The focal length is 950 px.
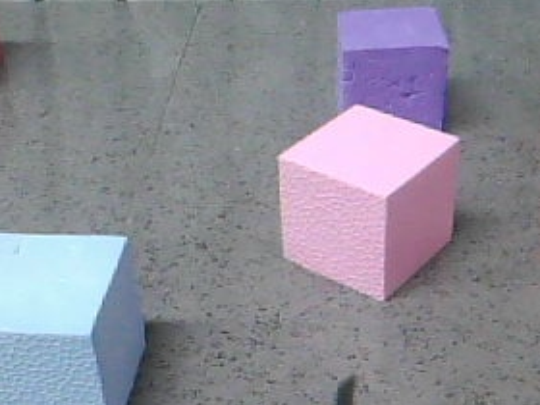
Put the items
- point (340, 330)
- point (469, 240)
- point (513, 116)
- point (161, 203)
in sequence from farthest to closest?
point (513, 116)
point (161, 203)
point (469, 240)
point (340, 330)

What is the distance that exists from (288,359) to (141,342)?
64 millimetres

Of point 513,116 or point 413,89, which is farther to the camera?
point 513,116

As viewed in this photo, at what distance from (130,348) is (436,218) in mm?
158

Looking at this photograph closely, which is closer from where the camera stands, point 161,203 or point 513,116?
point 161,203

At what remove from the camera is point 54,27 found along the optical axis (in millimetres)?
719

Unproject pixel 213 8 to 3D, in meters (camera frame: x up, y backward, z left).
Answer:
(0.147, -0.738, 0.043)

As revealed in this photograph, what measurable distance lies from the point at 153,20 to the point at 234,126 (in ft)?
0.582

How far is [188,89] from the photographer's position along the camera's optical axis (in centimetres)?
62.6

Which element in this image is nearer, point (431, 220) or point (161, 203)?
point (431, 220)

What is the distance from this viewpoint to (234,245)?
480 millimetres

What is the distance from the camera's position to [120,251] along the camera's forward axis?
381 mm

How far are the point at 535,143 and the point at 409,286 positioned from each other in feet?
0.503

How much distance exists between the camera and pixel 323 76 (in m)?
0.634

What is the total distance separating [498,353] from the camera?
40.3cm

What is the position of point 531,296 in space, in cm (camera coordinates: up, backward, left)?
(-4.3, -43.4, -12.1)

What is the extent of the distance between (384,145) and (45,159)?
0.218 metres

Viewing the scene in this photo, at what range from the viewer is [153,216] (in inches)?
19.87

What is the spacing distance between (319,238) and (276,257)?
0.034m

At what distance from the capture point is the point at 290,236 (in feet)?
1.503

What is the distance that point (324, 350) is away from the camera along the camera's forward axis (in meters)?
0.412

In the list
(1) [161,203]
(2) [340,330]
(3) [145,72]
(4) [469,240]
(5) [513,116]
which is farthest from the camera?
(3) [145,72]

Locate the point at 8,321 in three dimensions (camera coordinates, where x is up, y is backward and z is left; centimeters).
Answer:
(-4.3, -34.7, 9.5)
